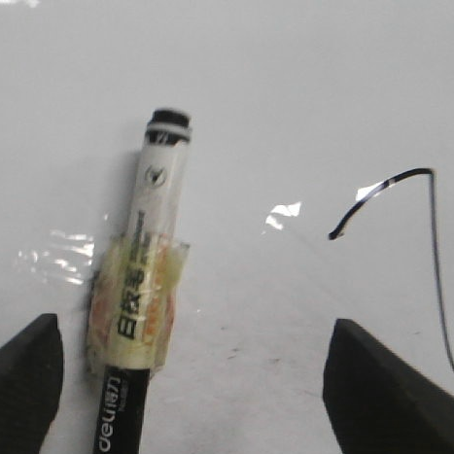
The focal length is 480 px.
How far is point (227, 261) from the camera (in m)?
0.199
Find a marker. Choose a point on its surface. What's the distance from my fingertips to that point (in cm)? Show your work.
Where the fingertips would meet: at (196, 350), depth ≈ 11.6 cm
Marker: at (137, 337), depth ≈ 15.5 cm
Forward = object depth - fingertip depth = 15.5 - 11.6 = 3.9 cm
Right of the fingertips ≈ -1.9 cm
Down from the fingertips ≈ 0.7 cm
Straight-line distance = sqrt(forward^2 + right^2 + down^2) = sqrt(3.9^2 + (-1.9)^2 + 0.7^2) = 4.4 cm
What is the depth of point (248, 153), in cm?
20.1
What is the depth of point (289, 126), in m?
0.208
